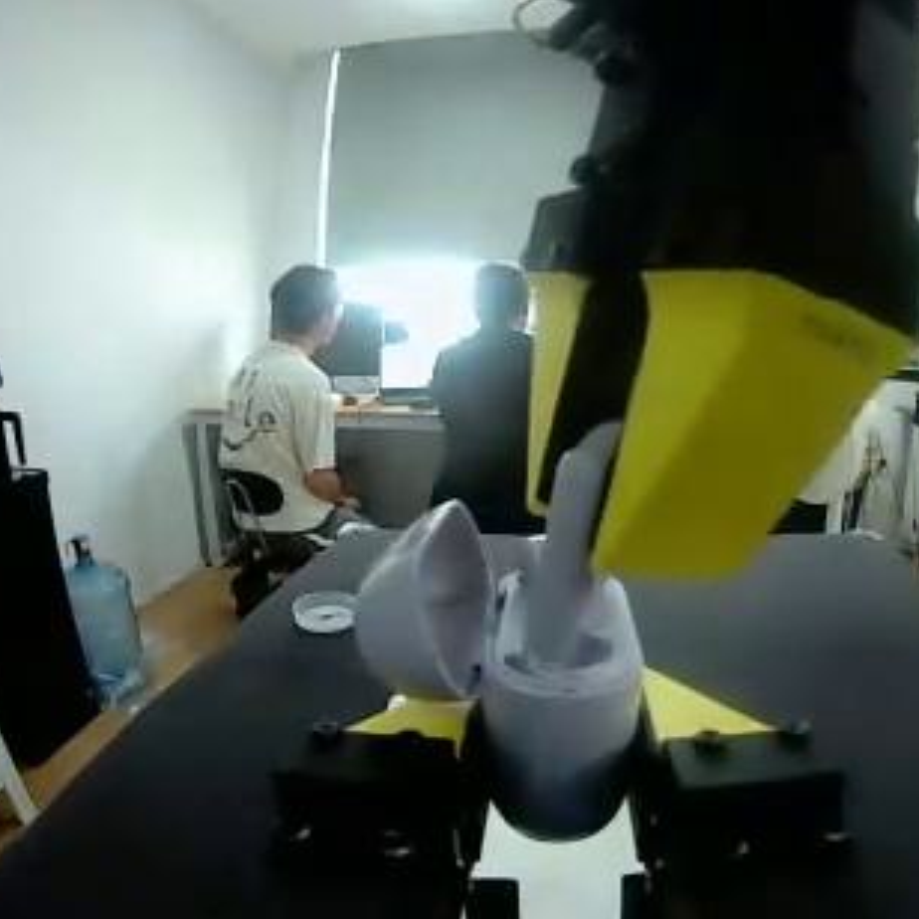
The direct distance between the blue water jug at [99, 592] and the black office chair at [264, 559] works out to 0.521 metres.
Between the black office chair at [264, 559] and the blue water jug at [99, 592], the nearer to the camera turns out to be the blue water jug.
